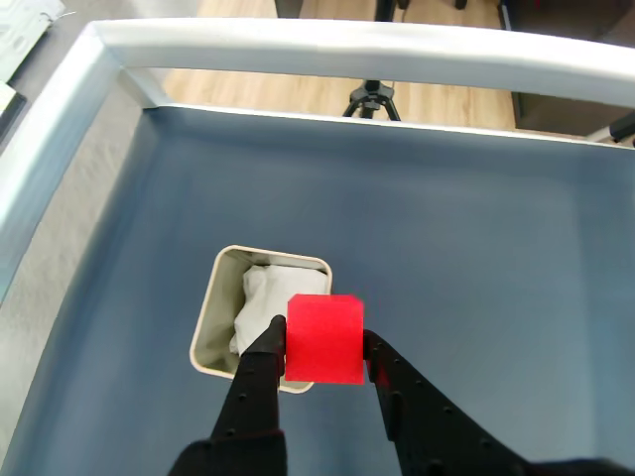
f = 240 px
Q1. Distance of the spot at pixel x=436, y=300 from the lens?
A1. around 246 millimetres

